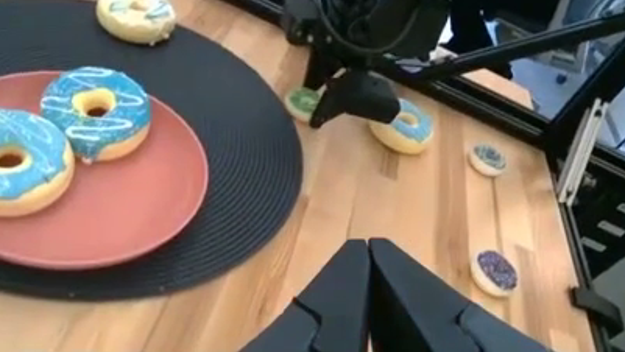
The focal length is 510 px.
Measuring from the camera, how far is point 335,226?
48.1cm

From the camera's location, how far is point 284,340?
0.064 m

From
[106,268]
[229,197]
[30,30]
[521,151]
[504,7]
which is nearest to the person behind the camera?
[106,268]

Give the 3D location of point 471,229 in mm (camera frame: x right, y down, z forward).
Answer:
(176, 60, 556)

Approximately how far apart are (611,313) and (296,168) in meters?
0.371

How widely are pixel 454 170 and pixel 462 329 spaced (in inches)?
22.96

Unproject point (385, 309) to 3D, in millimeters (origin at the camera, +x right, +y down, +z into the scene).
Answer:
(12, 22, 83)

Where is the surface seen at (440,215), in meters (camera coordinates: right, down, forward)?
(0.141, 0.044, 0.553)

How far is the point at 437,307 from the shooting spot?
72 millimetres

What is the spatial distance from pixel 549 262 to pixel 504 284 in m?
0.114

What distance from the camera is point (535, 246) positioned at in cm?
57.8

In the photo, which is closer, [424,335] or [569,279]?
[424,335]

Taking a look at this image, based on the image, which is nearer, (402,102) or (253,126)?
(253,126)

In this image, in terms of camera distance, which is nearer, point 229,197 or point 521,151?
point 229,197

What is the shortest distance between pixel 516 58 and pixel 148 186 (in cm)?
50.9

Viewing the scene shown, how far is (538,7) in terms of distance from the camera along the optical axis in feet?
7.274

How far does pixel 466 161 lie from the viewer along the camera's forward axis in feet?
2.142

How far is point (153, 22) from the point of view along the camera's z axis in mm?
551

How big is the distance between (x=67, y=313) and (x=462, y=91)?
60.7 centimetres

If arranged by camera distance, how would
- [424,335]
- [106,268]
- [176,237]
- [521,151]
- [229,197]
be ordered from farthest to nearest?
[521,151], [229,197], [176,237], [106,268], [424,335]

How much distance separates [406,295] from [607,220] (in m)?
0.849

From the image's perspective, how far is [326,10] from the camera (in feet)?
1.545

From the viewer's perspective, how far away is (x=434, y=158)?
627 mm
